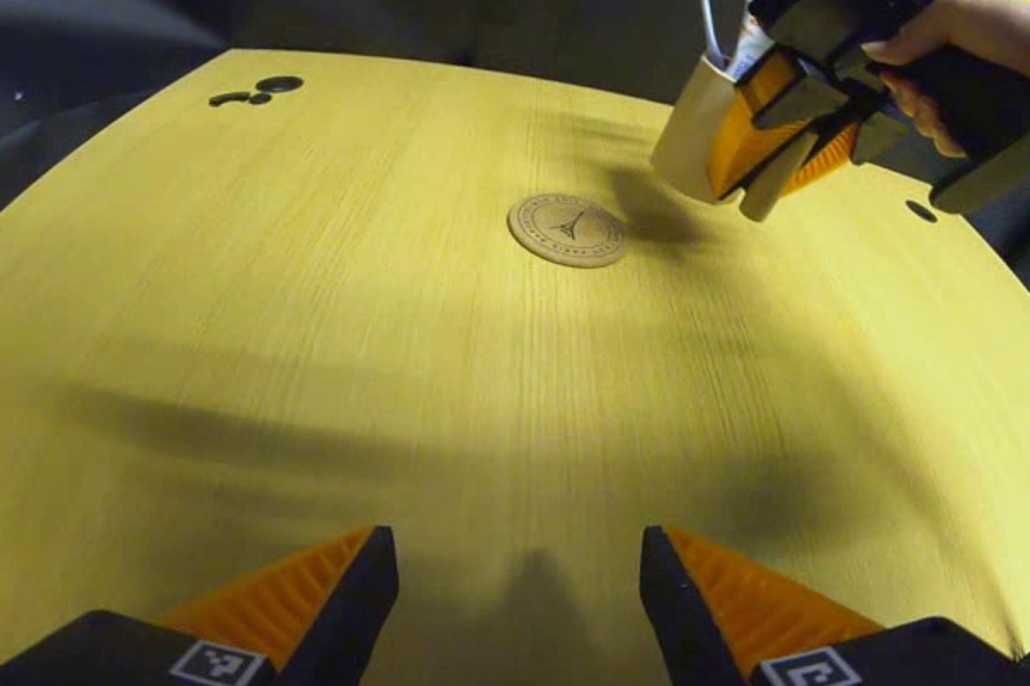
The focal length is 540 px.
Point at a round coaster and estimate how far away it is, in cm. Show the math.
Pixel: (566, 228)
Edge pixels: (510, 217), (621, 242)
Span in pixels = sqrt((621 - 510)^2 + (242 - 217)^2) = 114 px
Physical span: about 8.3 cm
Distance = focal length * physical span / span in pixels = 540 * 8.3 / 114 = 39.3 cm
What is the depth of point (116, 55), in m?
0.479
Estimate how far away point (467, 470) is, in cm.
22.9
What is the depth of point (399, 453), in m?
0.228
